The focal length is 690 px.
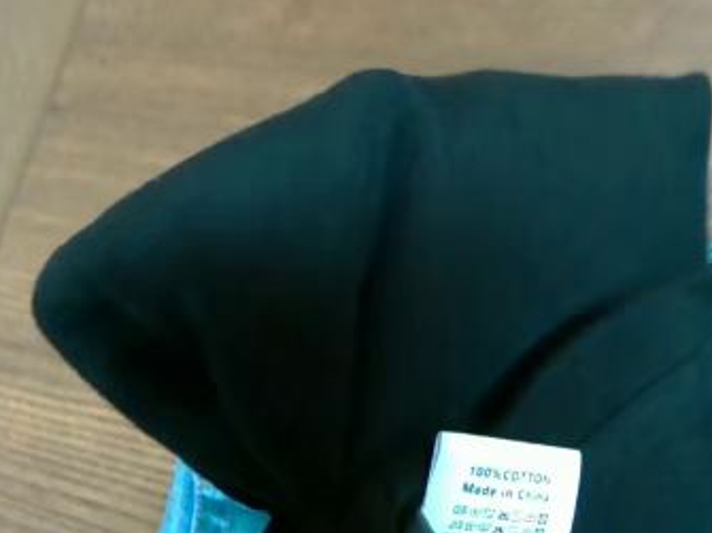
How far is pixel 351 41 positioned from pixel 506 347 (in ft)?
0.564

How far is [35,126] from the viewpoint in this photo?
0.378m

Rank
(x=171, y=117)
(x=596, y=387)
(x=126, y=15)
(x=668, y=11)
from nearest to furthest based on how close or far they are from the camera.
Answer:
(x=596, y=387), (x=668, y=11), (x=171, y=117), (x=126, y=15)

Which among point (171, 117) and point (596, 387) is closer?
point (596, 387)

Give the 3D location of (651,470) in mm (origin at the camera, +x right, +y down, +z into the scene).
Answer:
(102, 71, 236)

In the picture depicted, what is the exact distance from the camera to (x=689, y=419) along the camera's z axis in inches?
9.48

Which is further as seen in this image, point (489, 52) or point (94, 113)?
point (94, 113)

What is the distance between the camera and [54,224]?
354 millimetres

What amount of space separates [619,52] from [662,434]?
0.531ft

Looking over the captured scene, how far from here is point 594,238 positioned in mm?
263

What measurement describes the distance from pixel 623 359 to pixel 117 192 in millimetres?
249

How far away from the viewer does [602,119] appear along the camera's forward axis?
0.924 feet

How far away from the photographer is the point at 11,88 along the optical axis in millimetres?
366

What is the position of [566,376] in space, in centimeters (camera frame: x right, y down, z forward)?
(7.4, 3.9, 24.2)

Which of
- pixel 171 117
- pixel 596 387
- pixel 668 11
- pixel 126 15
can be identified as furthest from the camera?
pixel 126 15

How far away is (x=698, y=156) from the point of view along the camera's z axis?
0.888 feet

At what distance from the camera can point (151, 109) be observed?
358mm

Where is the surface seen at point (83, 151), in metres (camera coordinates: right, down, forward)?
(-0.142, -0.060, 0.362)

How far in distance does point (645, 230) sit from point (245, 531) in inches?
7.35

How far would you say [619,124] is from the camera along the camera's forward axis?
280 millimetres

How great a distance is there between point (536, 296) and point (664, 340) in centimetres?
4.7
